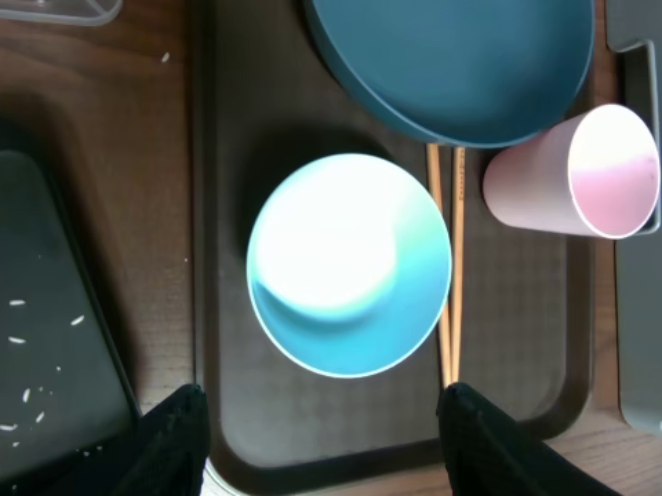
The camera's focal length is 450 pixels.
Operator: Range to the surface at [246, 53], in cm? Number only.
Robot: 26.5
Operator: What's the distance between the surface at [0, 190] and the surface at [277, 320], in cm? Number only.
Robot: 15.6
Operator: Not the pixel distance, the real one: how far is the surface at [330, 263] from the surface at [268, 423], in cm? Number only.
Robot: 10.5
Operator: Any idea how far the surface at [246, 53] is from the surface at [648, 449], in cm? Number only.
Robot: 46.6
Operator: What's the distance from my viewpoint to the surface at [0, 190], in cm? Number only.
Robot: 21.9
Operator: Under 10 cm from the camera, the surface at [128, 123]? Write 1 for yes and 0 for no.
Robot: 0
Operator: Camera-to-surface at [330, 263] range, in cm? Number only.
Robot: 28.2
